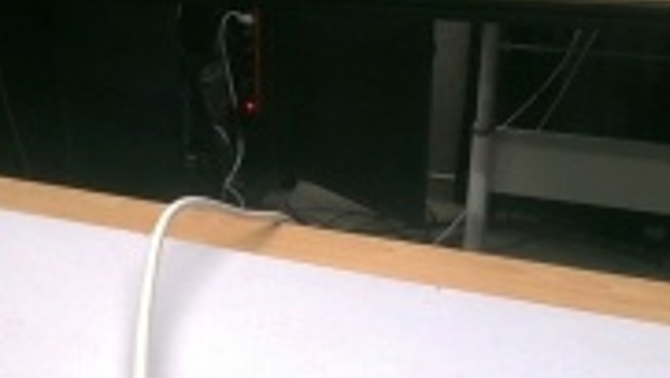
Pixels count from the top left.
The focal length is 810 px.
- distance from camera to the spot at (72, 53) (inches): 68.9
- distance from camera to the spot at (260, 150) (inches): 96.2
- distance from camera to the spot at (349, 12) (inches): 48.6
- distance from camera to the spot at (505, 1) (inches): 46.7
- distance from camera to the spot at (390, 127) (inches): 89.0
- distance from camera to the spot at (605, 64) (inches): 86.5
